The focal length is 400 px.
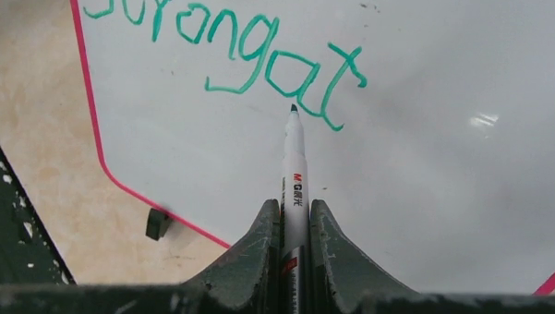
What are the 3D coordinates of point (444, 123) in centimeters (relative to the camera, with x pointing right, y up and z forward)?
(8.3, 1.7, 19.1)

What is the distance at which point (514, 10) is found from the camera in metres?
0.152

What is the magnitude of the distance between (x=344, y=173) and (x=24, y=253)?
35.0 centimetres

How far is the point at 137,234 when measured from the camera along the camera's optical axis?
399 millimetres

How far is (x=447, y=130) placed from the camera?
7.57 inches

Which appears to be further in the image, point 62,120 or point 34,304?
point 62,120

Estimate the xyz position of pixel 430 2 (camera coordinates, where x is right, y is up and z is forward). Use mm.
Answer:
(67, 68, 169)

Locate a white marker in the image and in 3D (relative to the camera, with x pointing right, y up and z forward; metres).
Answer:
(295, 175), at (0.007, -0.007, 0.146)

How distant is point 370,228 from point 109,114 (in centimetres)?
22.9

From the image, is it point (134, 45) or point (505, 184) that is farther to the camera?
point (134, 45)

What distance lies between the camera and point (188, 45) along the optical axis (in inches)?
10.10

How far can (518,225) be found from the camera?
195 mm

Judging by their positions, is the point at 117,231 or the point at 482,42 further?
the point at 117,231

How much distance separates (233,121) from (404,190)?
0.120 meters

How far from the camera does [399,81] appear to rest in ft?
0.636

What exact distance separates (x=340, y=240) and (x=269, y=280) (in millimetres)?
28

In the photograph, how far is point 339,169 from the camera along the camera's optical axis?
24.3cm

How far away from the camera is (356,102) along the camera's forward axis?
213mm
